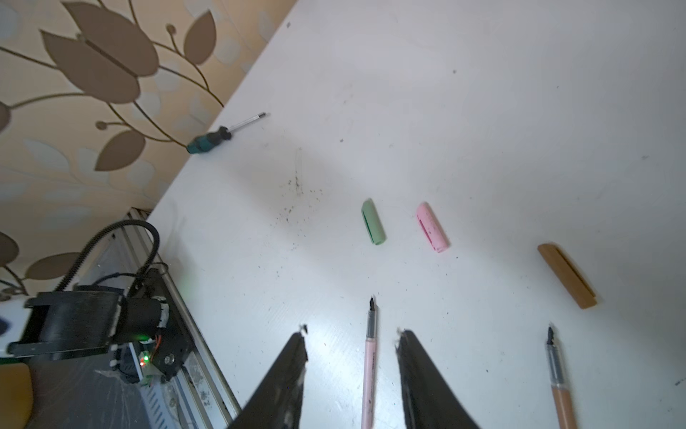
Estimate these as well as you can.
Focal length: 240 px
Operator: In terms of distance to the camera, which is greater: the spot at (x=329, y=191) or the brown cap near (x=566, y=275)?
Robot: spot at (x=329, y=191)
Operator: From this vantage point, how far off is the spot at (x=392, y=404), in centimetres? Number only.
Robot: 25
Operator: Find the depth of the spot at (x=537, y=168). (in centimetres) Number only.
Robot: 26
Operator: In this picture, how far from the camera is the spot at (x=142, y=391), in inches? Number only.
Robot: 15
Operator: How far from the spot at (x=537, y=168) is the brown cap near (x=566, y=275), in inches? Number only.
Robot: 4
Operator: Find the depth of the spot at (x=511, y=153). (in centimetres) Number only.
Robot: 28
